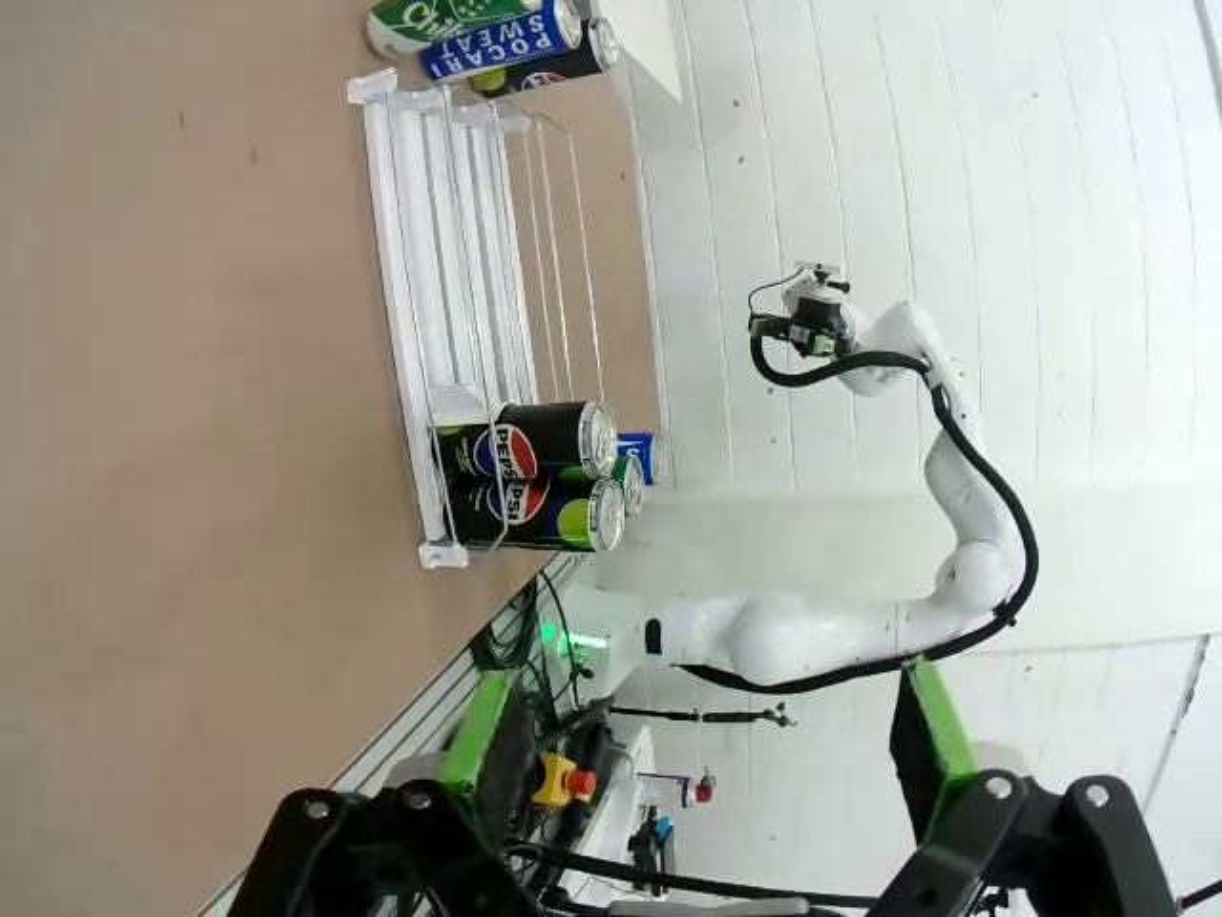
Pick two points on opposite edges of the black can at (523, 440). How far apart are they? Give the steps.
True span ≈ 13.3 cm
Edge pixels: (440, 443), (615, 438)
Span in pixels = √((615 - 440)² + (443 - 438)²) = 175 px
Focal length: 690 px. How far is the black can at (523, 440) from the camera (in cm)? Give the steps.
Depth = focal length · true span / span in pixels = 690 · 13.3 / 175 = 52.4 cm
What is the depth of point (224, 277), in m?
0.342
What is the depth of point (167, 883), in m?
0.272
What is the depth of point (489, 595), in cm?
63.1
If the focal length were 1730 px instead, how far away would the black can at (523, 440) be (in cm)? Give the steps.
Depth = focal length · true span / span in pixels = 1730 · 13.3 / 175 = 131.5 cm
